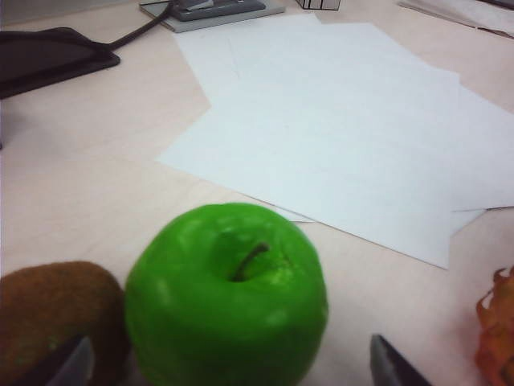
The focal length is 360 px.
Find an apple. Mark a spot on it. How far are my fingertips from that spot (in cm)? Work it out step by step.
Where the fingertips would meet: pixel (228, 340), depth ≈ 9.5 cm
Apple: pixel (227, 309), depth ≈ 11.8 cm
Forward = object depth - fingertip depth = 11.8 - 9.5 = 2.3 cm
Right of the fingertips ≈ -0.2 cm
Down from the fingertips ≈ -0.1 cm
Total distance = √(forward² + right² + down²) = √(2.3² + (-0.2)² + (-0.1)²) = 2.3 cm
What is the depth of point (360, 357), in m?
0.180
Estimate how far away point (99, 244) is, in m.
0.211
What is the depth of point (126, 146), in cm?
27.7
